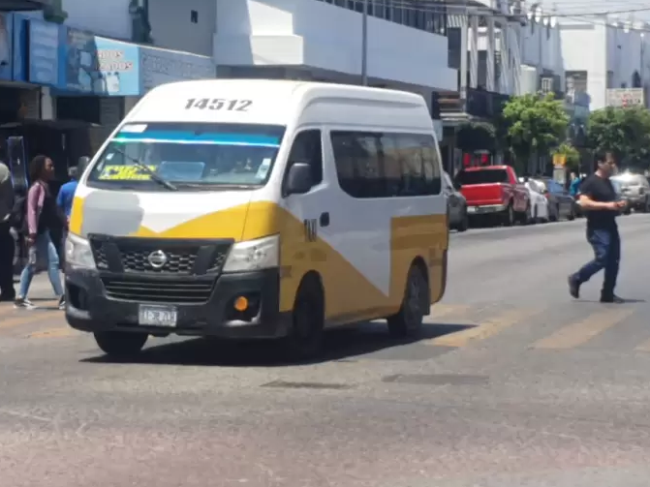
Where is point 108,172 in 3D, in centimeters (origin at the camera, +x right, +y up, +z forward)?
(-190, 62, 1353)

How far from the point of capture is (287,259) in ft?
42.9

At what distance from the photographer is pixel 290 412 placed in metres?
10.6

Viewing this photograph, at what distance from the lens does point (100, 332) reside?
13529 millimetres

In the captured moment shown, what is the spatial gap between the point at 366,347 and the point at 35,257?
526 centimetres

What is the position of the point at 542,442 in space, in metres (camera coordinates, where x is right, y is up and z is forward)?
(1.36, -1.24, 9.58)

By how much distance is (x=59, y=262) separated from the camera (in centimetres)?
1956

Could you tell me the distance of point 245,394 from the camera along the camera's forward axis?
37.5ft

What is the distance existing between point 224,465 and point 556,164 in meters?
63.2

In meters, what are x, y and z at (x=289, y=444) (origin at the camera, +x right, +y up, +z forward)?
(-0.22, -1.22, 9.33)

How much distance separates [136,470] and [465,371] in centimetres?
511

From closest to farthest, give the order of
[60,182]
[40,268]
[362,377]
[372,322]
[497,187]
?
[362,377]
[372,322]
[40,268]
[60,182]
[497,187]

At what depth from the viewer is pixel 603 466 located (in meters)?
8.86

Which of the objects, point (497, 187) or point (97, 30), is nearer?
point (97, 30)

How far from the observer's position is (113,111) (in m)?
37.6

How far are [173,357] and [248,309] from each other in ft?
4.38

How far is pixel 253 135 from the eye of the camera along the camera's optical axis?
13494 mm

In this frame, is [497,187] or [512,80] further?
[512,80]

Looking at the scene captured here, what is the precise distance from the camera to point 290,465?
8.71 metres

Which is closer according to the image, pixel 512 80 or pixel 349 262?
pixel 349 262

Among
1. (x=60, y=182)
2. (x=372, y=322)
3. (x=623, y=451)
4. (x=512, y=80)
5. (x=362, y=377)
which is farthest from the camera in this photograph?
(x=512, y=80)

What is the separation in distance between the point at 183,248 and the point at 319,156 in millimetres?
1775

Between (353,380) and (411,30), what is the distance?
42487 millimetres
